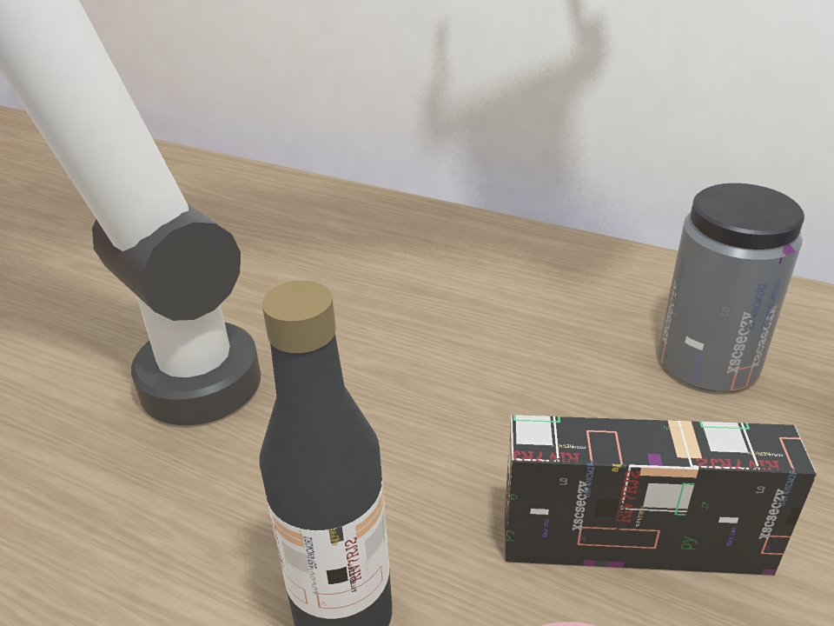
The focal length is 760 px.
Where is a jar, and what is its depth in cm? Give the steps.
Location: (729, 284)
Opposite edges: (694, 386), (757, 185)
Size in pixels = √((757 − 694)² + (386 − 185)²) = 211 px
Real size ≈ 16.1 cm
Distance from the camera = focal length × real size ÷ size in pixels = 760 × 16.1 ÷ 211 = 58.0 cm
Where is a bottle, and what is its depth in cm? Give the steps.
Location: (321, 470)
Opposite edges: (259, 460), (379, 450)
Size in pixels = √((379 − 259)² + (460 − 450)²) = 120 px
Real size ≈ 5.8 cm
Distance from the camera = focal length × real size ÷ size in pixels = 760 × 5.8 ÷ 120 = 36.7 cm
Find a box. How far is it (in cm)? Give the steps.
Location: (653, 493)
Opposite edges: (507, 486), (804, 501)
Size in pixels = √((804 − 507)² + (501 − 486)²) = 297 px
Real size ≈ 16.8 cm
Distance from the camera = focal length × real size ÷ size in pixels = 760 × 16.8 ÷ 297 = 43.0 cm
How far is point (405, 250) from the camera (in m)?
0.794
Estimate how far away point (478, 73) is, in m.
0.851
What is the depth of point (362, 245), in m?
0.805
